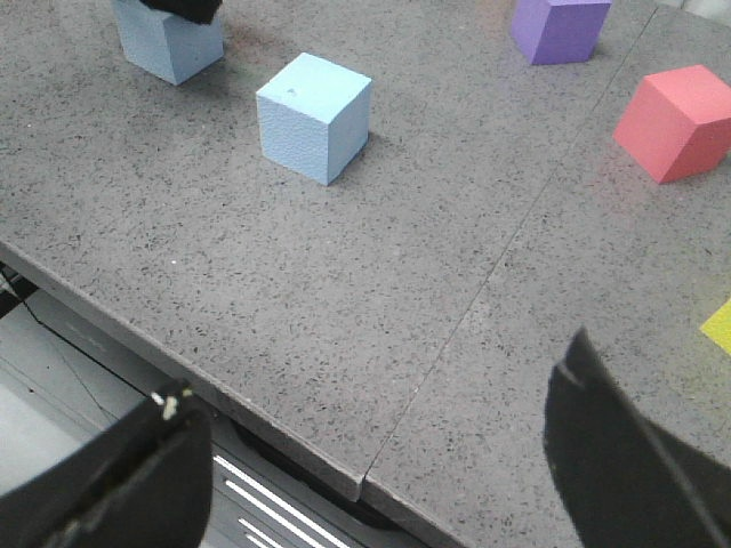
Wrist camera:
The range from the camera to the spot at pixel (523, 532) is 28.5cm.
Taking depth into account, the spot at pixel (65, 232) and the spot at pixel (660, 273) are 40.8cm apart.
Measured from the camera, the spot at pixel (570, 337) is 35.8cm away.
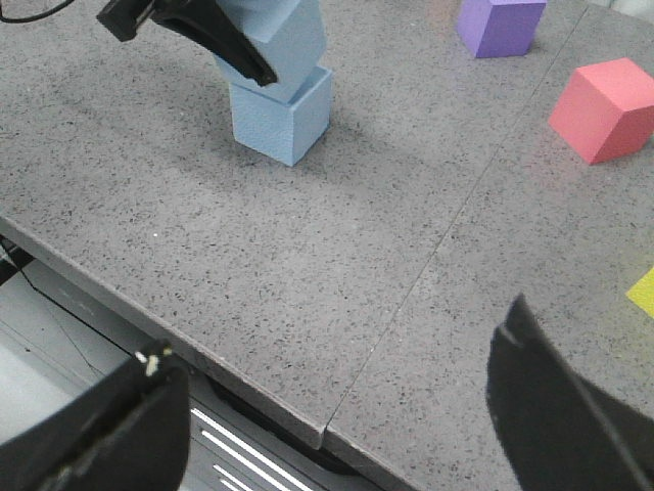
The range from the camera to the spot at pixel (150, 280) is 34.7cm.
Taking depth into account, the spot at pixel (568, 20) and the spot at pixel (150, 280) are 56.4cm apart.
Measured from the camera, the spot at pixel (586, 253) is 39.0cm away.
